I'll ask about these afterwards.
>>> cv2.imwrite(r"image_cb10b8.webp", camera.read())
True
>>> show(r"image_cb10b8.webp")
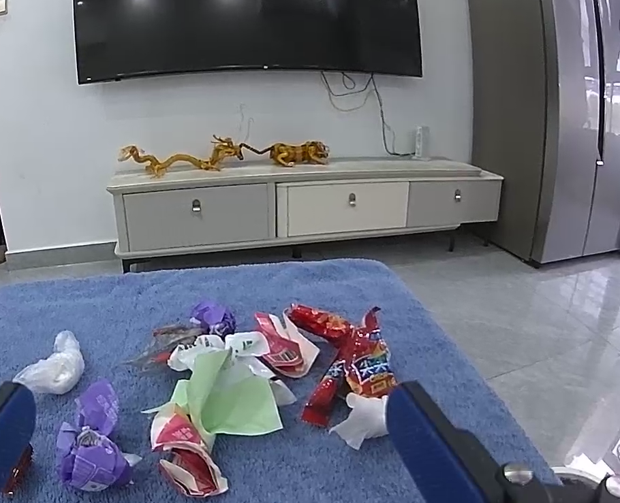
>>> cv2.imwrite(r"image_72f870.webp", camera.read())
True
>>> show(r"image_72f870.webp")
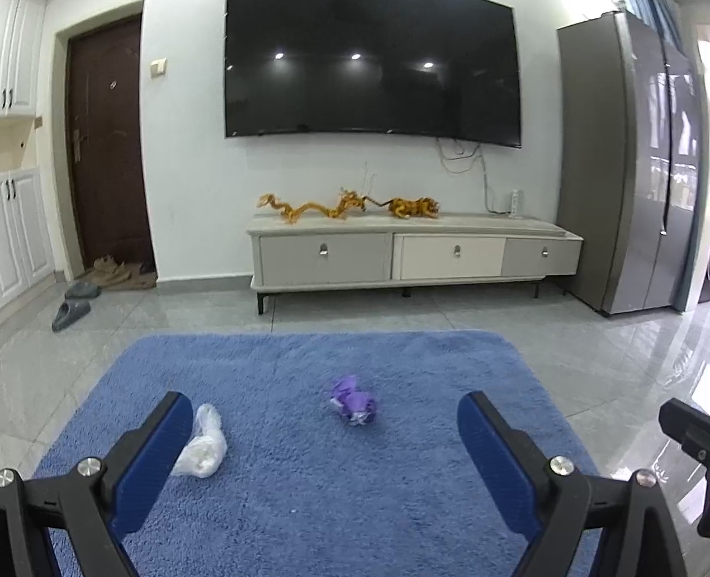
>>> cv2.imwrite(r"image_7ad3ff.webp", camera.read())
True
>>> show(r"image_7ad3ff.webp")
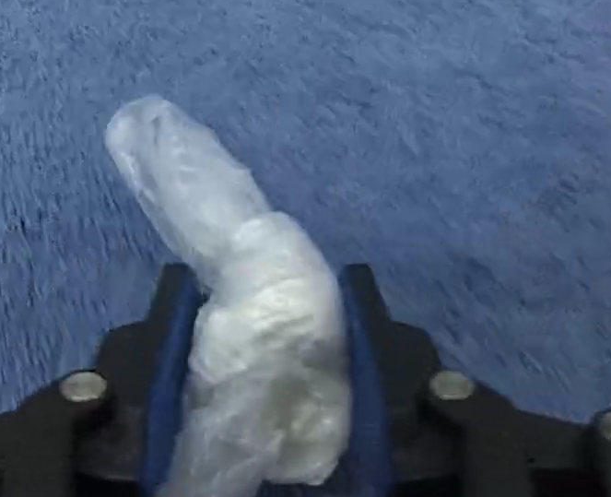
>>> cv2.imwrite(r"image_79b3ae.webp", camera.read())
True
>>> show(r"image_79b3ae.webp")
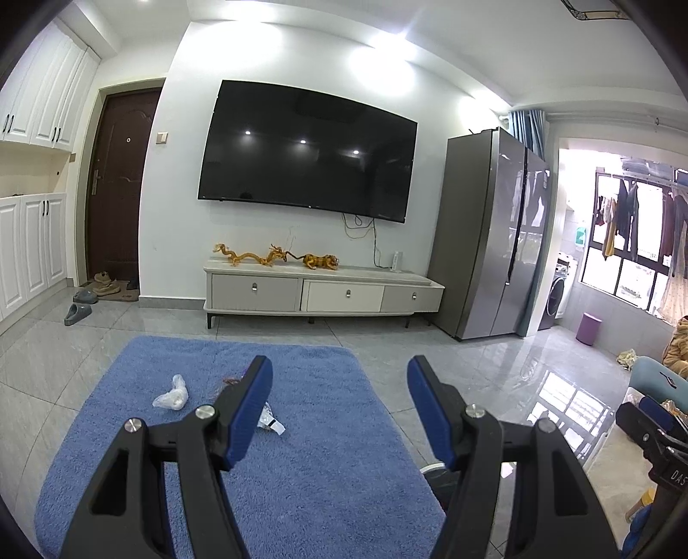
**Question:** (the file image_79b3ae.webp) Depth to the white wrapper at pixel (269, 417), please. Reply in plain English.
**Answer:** Its depth is about 1.2ft.

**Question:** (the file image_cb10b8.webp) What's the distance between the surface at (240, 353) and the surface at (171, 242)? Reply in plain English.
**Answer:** My estimate is 4.4ft.

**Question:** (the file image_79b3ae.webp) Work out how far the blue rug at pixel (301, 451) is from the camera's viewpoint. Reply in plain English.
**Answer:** Approximately 1.2ft.

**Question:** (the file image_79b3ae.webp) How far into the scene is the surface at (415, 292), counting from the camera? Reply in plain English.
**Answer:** It's 6.7ft away.

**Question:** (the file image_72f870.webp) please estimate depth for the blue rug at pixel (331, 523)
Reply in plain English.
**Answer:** 0.8ft or so.

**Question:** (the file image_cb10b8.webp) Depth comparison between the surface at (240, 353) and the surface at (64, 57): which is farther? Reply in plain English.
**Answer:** I think the surface at (64, 57).

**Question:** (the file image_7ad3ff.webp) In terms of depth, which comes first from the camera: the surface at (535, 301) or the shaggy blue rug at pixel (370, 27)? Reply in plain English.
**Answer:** It looks like the surface at (535, 301) is nearer.

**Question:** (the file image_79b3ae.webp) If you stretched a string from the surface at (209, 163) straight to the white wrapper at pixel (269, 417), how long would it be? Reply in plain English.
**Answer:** The distance is about 5.5ft.

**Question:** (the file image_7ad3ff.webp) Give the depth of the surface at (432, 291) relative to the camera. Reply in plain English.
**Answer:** 0.5ft from the camera.

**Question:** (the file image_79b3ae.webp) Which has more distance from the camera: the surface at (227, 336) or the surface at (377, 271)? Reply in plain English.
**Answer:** The surface at (377, 271) is deeper.

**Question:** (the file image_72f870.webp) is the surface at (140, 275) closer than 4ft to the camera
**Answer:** no

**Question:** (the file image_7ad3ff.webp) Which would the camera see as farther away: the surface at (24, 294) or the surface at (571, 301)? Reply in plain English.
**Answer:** The more distant is the surface at (571, 301).

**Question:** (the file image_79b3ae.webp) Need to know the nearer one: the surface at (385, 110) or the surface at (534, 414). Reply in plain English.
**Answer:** The closer one is the surface at (534, 414).

